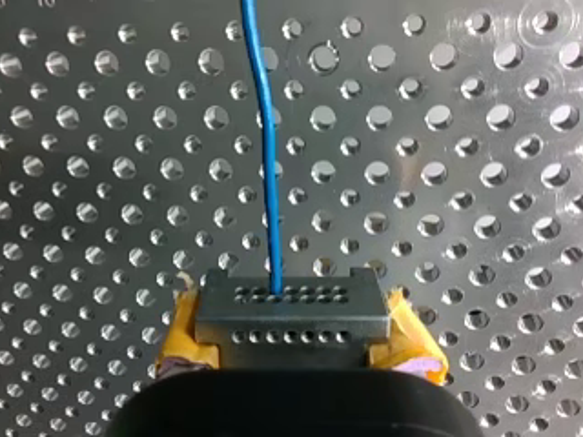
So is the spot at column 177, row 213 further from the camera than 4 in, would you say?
yes
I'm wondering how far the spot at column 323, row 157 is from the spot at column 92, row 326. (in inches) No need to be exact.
Approximately 5 in.
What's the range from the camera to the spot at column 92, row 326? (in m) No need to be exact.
It's 0.25 m away.
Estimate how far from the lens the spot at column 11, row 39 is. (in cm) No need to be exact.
Approximately 21 cm.
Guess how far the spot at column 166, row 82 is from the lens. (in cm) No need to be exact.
Approximately 20 cm.
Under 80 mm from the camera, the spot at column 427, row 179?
no
